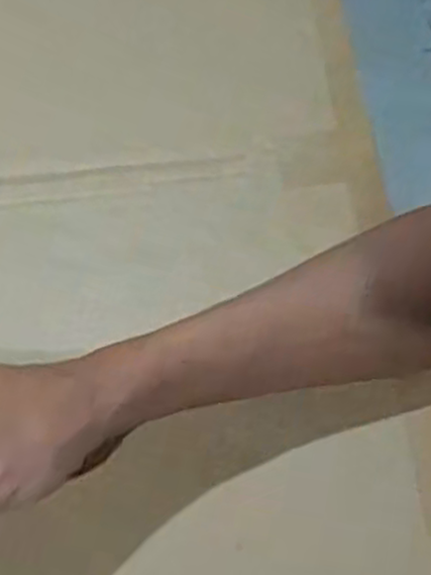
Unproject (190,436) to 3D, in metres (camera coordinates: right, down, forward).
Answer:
(-0.013, 0.080, 0.435)

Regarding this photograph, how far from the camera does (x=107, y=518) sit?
42.3 centimetres

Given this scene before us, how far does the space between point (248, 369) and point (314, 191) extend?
0.163 meters

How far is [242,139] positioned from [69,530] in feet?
0.875

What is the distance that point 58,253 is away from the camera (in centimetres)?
51.1

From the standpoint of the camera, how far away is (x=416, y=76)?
1508mm

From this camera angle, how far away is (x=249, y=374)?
15.32 inches

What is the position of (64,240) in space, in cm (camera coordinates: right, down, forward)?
(-9.7, -3.2, 51.0)

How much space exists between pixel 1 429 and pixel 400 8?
145.8cm

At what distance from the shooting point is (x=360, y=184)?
0.507 meters

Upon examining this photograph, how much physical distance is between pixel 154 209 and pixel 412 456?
22.2cm

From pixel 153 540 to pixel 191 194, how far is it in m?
0.214

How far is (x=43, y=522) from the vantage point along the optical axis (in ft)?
1.370

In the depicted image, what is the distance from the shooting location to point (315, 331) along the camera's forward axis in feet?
1.286

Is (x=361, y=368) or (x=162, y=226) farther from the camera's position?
(x=162, y=226)

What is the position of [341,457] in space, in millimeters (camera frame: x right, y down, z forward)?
(69, 91, 422)

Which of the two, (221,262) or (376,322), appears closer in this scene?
(376,322)

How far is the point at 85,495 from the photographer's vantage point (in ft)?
1.395

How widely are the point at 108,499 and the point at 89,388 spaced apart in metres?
0.090

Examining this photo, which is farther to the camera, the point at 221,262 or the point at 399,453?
the point at 221,262

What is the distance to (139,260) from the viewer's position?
1.661ft
